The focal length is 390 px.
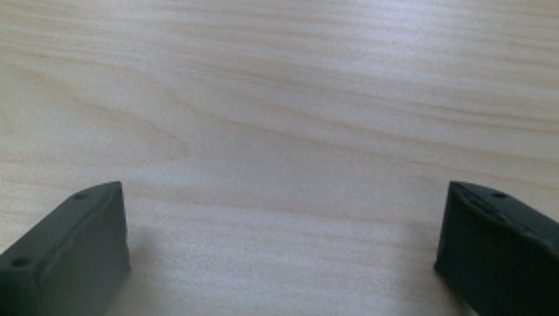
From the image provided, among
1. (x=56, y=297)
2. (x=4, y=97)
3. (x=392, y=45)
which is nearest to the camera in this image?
(x=56, y=297)

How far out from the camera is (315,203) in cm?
11.0

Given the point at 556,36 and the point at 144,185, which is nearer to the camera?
the point at 144,185

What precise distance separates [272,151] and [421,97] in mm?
54

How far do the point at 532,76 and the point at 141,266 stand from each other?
0.141 metres

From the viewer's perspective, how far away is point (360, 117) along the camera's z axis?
0.418 feet

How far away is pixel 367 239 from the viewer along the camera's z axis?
10.6cm

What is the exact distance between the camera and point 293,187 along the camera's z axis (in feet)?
0.369

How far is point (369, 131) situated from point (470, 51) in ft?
0.178

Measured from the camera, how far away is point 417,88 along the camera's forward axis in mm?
135

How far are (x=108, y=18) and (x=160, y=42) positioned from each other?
0.024m

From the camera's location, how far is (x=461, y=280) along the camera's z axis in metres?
0.084

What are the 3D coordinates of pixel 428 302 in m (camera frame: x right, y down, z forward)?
(0.037, 0.036, 0.098)

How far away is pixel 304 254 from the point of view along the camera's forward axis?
0.336 feet

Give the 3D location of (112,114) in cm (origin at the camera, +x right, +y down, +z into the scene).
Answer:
(-5.3, -1.4, 12.2)

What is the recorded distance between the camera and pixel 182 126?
0.397ft

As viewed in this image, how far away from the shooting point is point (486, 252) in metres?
0.077

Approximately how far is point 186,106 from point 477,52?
0.104 meters

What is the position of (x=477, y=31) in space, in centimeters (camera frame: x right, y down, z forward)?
(7.2, -4.6, 15.2)

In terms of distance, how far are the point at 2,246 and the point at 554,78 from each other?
7.09 inches

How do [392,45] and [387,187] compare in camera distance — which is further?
[392,45]

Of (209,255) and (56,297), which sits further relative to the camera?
(209,255)

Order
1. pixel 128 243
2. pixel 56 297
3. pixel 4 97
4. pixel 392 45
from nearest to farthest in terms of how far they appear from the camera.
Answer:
pixel 56 297
pixel 128 243
pixel 4 97
pixel 392 45
